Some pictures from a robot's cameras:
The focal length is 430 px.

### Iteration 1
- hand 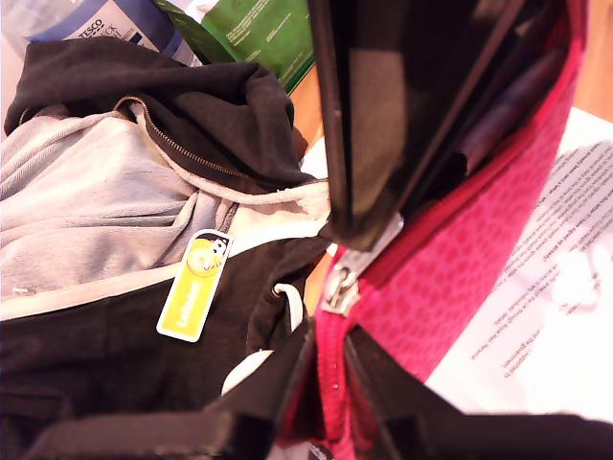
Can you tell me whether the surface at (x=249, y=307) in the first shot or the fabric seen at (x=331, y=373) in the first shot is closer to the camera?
the fabric seen at (x=331, y=373) in the first shot

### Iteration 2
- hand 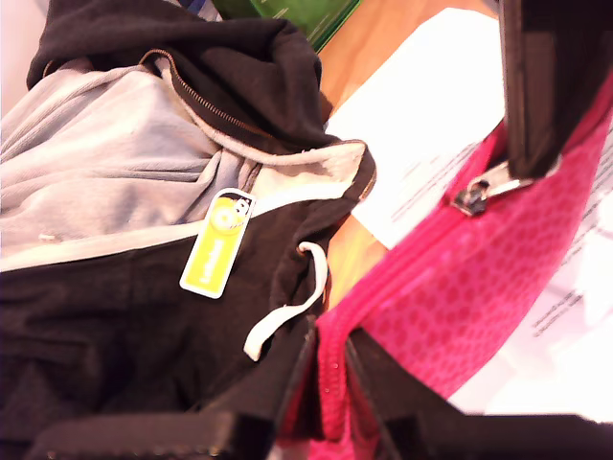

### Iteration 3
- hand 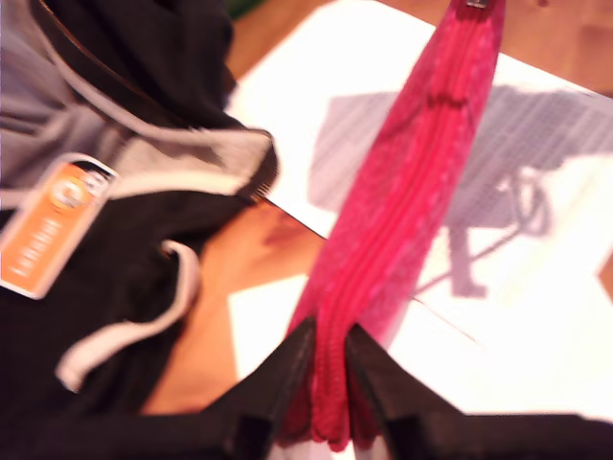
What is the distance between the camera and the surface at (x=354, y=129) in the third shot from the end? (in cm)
About 9.9 cm from the camera.
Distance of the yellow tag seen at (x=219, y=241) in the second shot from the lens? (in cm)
The depth is 38.3 cm.
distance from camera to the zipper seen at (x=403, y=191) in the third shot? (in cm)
Approximately 13.1 cm.
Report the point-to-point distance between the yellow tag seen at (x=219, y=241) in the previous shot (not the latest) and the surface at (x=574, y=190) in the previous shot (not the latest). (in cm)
The distance is about 28.7 cm.
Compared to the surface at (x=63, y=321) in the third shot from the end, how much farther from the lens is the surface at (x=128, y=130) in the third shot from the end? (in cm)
The surface at (x=128, y=130) in the third shot from the end sits 5.5 cm further back.
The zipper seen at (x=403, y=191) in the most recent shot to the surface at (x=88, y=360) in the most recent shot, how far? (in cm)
The distance is about 19.4 cm.
